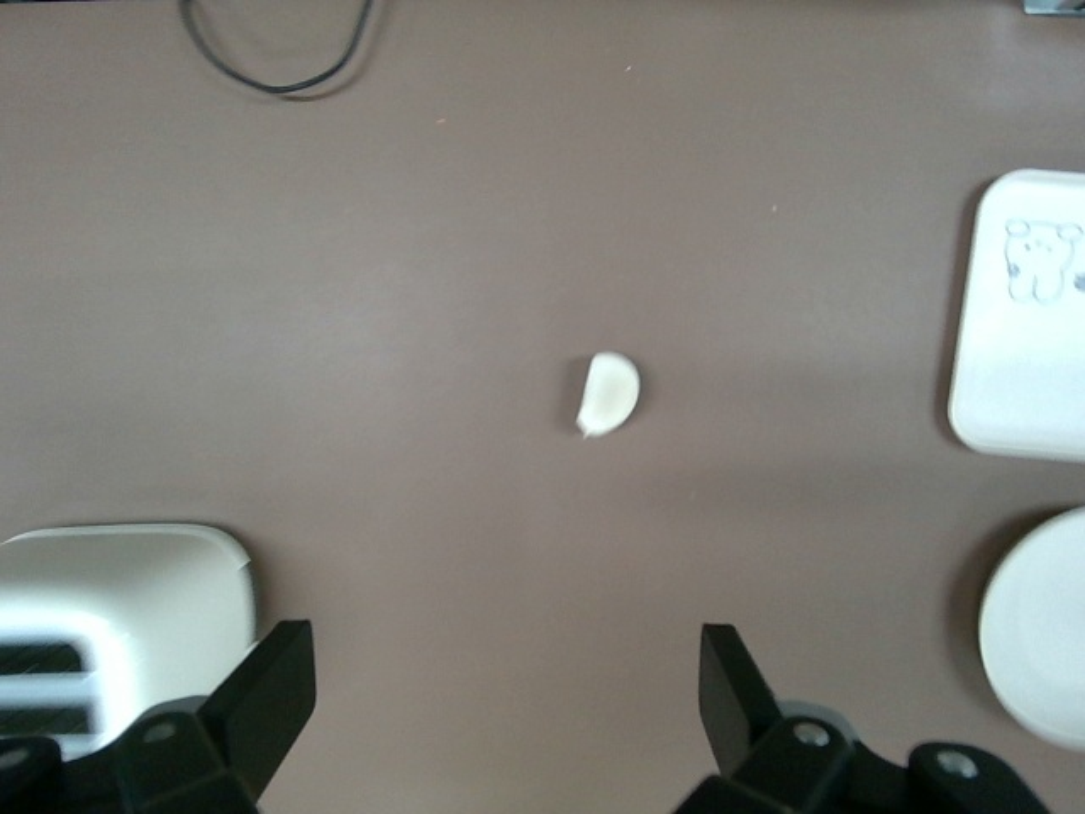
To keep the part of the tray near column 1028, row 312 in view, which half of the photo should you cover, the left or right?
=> left
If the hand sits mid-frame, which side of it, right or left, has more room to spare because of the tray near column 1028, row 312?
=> left
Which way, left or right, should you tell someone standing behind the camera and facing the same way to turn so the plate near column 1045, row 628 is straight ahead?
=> right
